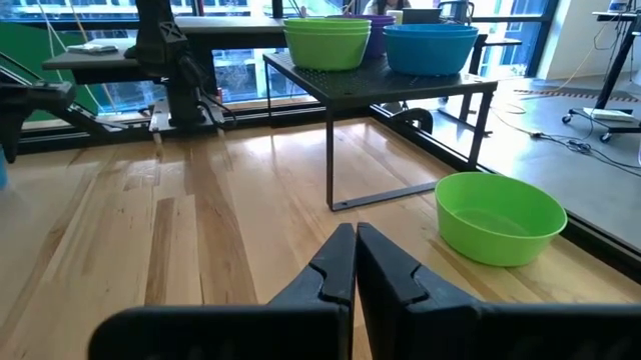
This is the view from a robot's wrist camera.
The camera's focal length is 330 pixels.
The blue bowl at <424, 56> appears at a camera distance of 15.6 in.
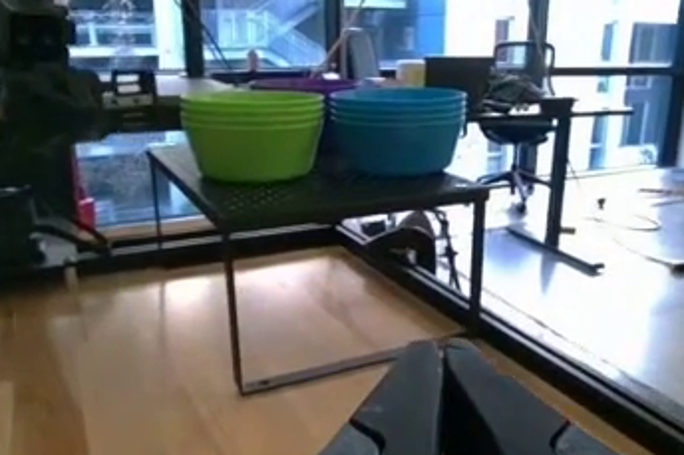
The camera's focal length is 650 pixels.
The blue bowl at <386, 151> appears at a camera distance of 21.2 in.
